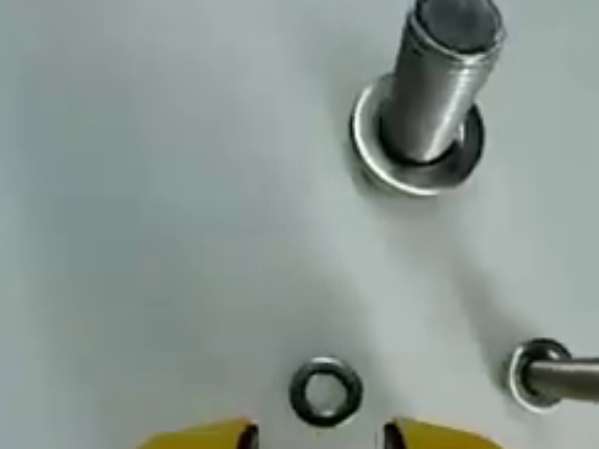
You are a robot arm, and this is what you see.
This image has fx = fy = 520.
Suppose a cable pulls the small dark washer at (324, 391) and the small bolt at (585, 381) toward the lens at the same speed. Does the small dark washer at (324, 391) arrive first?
no
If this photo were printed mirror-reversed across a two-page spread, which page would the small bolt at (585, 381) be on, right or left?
left
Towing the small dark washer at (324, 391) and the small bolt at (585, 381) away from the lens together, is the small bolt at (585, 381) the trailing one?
yes
